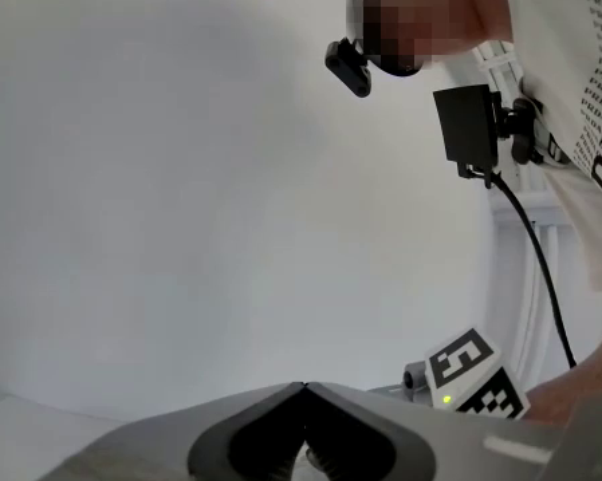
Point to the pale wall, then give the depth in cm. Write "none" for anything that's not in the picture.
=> [200, 174], 29.0 cm
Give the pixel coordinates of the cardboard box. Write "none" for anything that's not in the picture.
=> none
